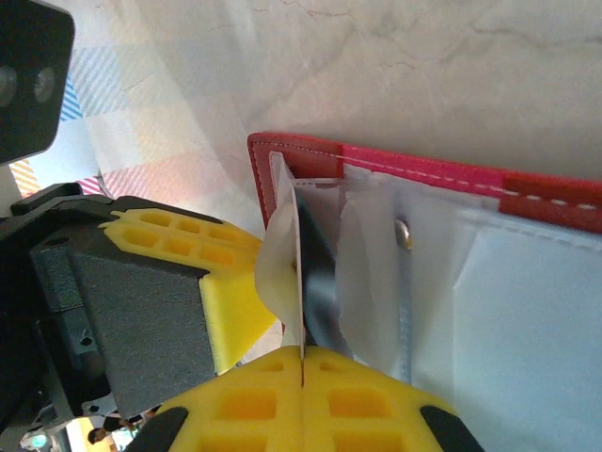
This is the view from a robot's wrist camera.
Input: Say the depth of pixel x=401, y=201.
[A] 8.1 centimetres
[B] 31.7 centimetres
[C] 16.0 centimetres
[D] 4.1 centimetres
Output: [A] 8.1 centimetres
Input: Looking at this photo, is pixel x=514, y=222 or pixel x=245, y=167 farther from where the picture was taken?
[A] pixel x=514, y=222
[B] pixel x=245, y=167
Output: [B] pixel x=245, y=167
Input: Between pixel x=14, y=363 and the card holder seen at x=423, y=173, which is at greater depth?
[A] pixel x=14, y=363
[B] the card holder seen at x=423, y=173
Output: [A] pixel x=14, y=363
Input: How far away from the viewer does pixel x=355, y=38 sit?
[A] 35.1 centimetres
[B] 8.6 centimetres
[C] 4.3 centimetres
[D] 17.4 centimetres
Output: [B] 8.6 centimetres
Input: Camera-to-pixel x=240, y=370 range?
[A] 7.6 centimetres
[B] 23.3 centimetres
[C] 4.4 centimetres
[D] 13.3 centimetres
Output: [A] 7.6 centimetres
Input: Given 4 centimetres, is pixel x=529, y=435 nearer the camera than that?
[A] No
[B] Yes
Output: [A] No
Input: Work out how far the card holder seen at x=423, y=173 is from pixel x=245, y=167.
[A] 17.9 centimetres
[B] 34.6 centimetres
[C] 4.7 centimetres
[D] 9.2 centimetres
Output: [D] 9.2 centimetres
